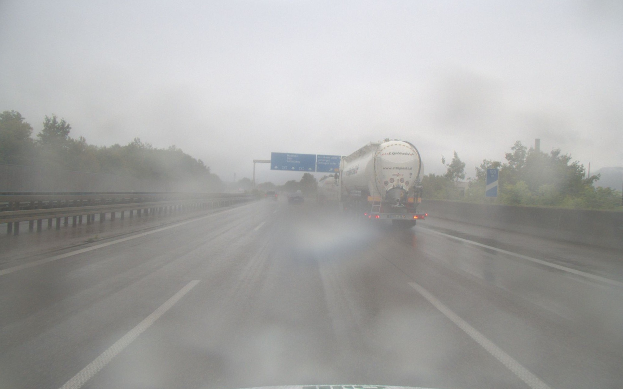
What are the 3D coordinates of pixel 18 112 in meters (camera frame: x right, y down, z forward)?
(-6.54, -1.64, 11.50)

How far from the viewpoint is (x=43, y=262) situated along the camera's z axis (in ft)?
36.3

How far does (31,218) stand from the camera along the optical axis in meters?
15.4

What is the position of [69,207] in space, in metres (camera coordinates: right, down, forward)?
(-9.79, 0.62, 20.74)

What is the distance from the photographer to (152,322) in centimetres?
607

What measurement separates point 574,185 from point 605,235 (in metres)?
22.6

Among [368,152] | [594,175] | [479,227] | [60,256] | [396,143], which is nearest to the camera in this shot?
[60,256]

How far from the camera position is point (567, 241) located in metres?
18.7

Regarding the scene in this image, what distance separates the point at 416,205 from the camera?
71.0 ft

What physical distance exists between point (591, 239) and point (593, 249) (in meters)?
0.80

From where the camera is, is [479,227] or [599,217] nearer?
[599,217]

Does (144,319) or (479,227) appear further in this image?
(479,227)

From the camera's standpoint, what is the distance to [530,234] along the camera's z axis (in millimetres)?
27920

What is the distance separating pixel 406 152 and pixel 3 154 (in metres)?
14.2

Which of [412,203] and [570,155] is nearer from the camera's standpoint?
[412,203]

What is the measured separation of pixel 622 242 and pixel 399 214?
7927mm

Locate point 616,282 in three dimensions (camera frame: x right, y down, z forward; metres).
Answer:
(5.52, 1.60, 9.67)

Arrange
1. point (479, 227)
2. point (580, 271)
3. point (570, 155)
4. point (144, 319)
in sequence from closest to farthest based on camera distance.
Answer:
1. point (144, 319)
2. point (580, 271)
3. point (479, 227)
4. point (570, 155)

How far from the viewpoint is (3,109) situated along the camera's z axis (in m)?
11.4

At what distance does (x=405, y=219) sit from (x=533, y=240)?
34.9ft

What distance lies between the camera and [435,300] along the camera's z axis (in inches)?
300

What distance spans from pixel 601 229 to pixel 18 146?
16849 millimetres

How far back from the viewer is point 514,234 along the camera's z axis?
28.2m
